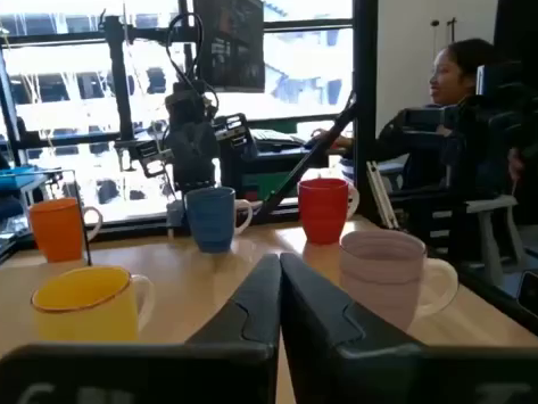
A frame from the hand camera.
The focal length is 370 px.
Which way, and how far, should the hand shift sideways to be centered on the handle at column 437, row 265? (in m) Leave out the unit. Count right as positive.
0.183

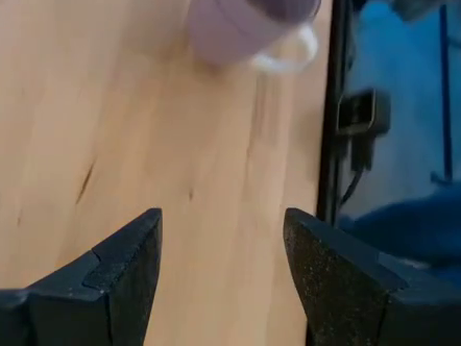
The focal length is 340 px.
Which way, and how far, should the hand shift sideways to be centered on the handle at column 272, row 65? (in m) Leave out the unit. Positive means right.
0.077

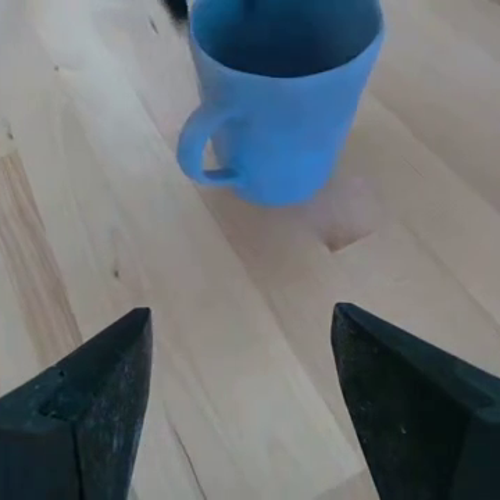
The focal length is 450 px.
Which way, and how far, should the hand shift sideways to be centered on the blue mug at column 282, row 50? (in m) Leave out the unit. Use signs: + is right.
0.032

